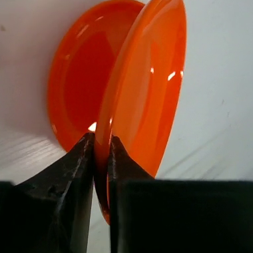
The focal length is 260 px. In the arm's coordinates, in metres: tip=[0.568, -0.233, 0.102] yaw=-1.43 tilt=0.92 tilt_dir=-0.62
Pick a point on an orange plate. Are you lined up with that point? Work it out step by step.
Orange plate: at (148, 81)
Going straight down, the gripper lands at: (38, 111)
Gap right in the image ≈ 0.081 m
Gap up in the image ≈ 0.021 m
Image right, in the arm's axes = (cos(yaw), sin(yaw)) = (cos(-1.43), sin(-1.43)) = (0.140, -0.990)
Image up, in the arm's axes = (-sin(yaw), cos(yaw)) = (0.990, 0.140)
Move = gap right * image right + gap up * image up = 0.081 * (0.140, -0.990) + 0.021 * (0.990, 0.140) = (0.032, -0.077) m
Target = tip + move = (0.568, -0.233) + (0.032, -0.077) = (0.600, -0.310) m
Length of the move = sqrt(0.032^2 + (-0.077)^2) = 0.083 m
Lined up (within 0.02 m)? 0.083 >= 0.02, so no
